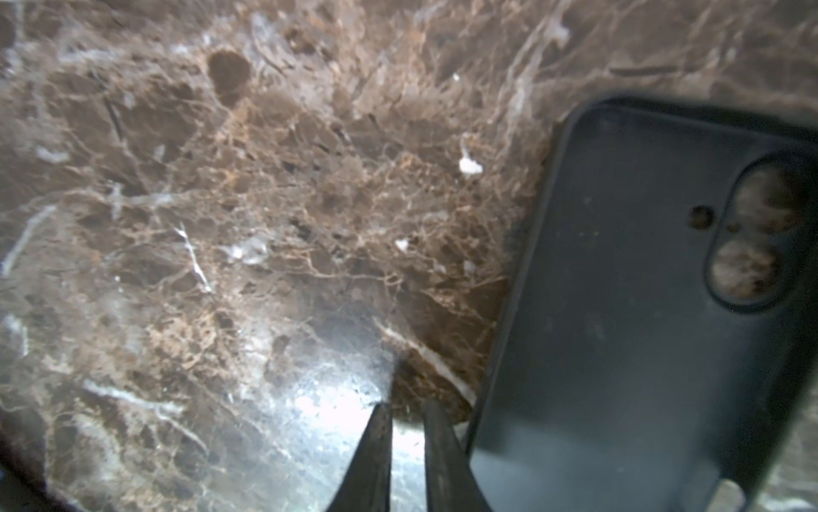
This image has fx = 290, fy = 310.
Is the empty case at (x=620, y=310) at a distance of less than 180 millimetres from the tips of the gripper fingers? yes
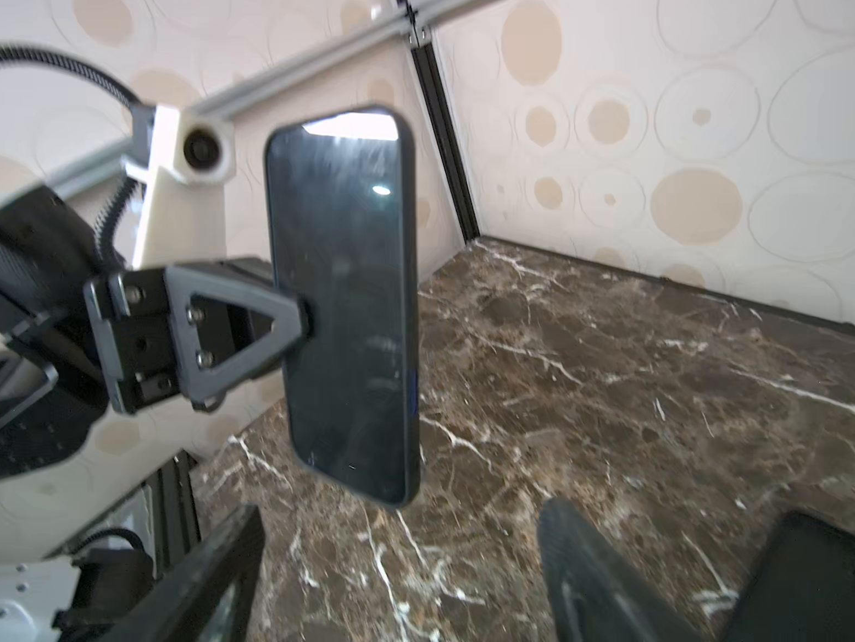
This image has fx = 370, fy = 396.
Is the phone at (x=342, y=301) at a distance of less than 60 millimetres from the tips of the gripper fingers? no
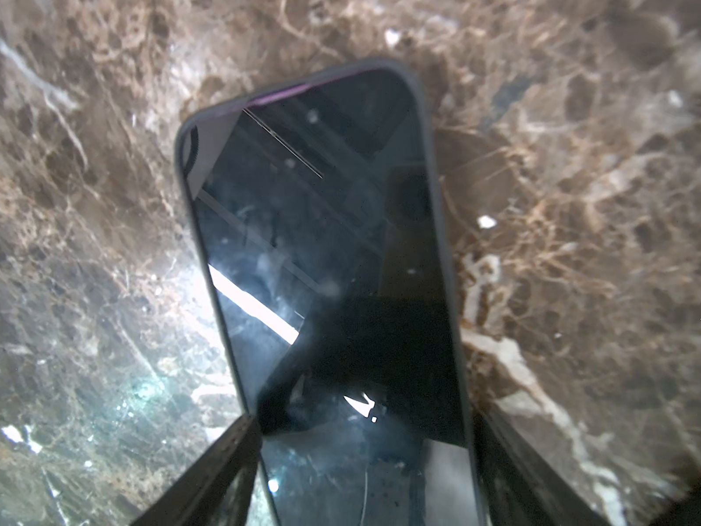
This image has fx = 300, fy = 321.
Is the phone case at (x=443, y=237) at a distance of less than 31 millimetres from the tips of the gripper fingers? no
